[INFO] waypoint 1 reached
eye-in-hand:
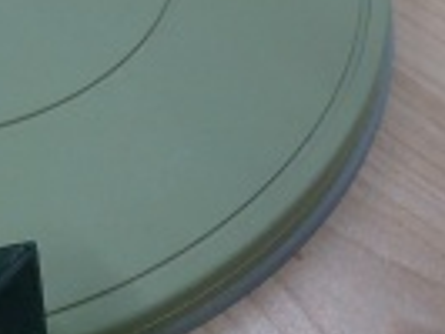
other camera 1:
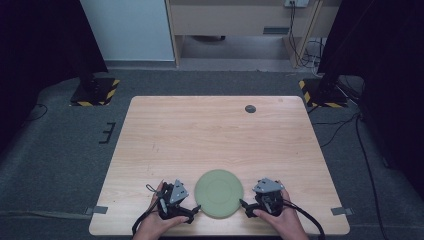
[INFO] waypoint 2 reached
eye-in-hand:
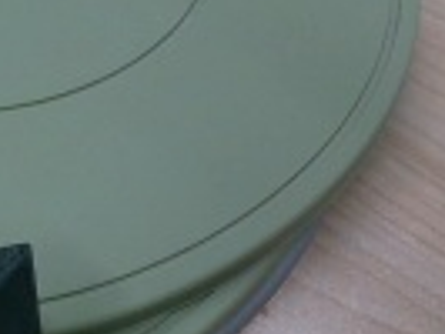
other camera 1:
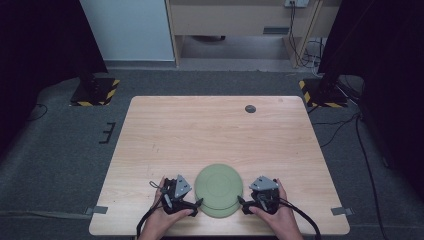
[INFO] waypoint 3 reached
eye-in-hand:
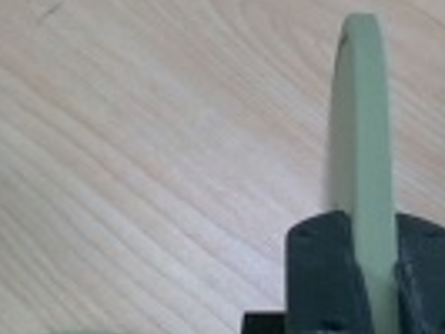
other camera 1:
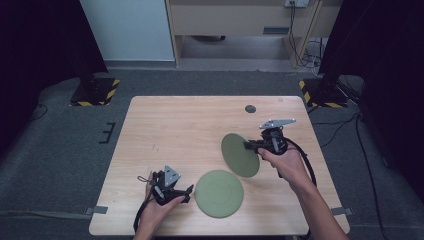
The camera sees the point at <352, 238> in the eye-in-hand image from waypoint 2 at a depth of 4.9 in.
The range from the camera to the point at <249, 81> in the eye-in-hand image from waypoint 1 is 4.9 in.
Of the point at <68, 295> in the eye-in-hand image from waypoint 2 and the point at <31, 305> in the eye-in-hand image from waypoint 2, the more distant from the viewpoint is the point at <68, 295> in the eye-in-hand image from waypoint 2.
